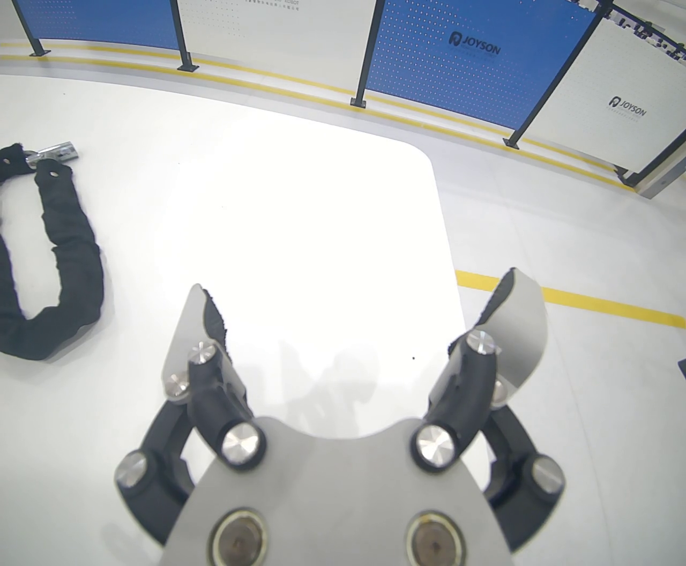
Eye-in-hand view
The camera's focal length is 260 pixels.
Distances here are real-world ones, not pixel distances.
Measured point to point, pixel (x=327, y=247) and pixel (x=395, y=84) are 2.17 meters apart.
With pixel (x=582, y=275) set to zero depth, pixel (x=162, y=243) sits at -1.15 meters.
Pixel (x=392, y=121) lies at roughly 1.97 meters from the camera.
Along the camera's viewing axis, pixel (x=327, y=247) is 0.28 meters out.
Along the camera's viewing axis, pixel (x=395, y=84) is 1.90 meters out.
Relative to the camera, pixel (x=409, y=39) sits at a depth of 1.63 meters.
